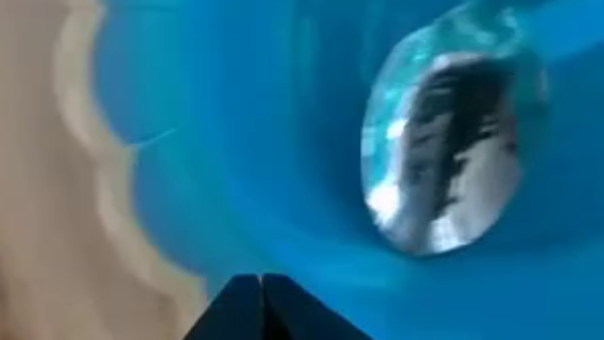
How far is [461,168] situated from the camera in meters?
0.15

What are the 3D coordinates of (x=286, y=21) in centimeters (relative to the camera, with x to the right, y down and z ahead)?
(-0.4, -3.6, 16.0)

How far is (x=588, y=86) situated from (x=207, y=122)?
0.09 m

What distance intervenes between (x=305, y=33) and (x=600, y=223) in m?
0.08

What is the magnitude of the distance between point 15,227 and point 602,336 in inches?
5.75

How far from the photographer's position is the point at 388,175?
153mm

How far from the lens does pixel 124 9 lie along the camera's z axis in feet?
0.54

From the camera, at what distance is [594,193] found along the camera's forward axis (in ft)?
0.52

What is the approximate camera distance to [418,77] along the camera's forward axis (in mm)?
153

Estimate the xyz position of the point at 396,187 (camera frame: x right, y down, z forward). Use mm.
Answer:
(20, 4, 153)

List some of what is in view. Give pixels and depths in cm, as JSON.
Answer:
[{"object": "spoon", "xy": [455, 150], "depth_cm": 15.3}, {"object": "pale scalloped plate", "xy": [86, 110], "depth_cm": 16.7}]

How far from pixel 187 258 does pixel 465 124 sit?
74 mm

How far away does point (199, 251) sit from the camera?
0.543 ft

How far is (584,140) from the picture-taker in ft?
0.52

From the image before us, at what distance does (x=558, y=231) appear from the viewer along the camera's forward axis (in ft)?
0.53
